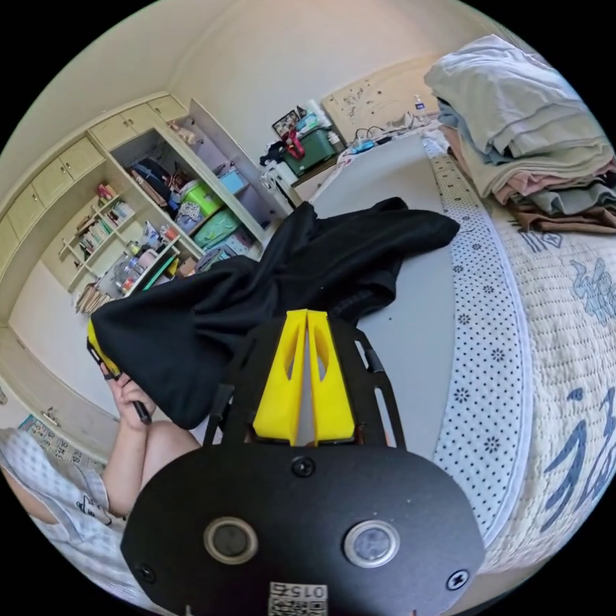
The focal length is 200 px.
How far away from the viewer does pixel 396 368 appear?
186 millimetres

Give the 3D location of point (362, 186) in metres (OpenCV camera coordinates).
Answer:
(0.204, -0.464, 0.660)

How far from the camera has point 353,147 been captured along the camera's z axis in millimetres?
1619

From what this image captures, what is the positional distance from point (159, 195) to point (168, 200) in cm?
16.5

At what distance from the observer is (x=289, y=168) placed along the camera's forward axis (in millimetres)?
2261

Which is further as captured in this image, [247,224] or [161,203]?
[247,224]

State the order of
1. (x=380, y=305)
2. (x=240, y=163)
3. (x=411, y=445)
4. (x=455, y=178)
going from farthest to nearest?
(x=240, y=163) → (x=455, y=178) → (x=380, y=305) → (x=411, y=445)

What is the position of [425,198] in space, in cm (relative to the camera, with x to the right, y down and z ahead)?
(26.0, -24.8, 35.9)

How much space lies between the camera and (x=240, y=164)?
279.2 centimetres

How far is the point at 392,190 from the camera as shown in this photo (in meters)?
0.475

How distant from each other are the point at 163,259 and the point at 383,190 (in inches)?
108.66

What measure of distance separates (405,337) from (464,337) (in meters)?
0.065

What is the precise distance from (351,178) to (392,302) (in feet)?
2.977

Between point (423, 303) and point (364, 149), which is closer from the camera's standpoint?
point (423, 303)

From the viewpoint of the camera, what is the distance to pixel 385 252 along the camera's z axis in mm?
245

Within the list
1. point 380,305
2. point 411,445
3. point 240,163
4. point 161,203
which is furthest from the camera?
point 240,163

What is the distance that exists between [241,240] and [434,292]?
3343 millimetres

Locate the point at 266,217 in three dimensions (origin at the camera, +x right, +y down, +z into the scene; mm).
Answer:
(-822, -1792, 3658)

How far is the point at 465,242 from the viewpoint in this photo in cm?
22.7

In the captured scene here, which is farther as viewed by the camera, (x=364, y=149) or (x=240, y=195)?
(x=240, y=195)

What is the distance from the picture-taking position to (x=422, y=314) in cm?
20.6

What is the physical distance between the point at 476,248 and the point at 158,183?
3.318 m

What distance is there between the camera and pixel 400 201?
0.356m
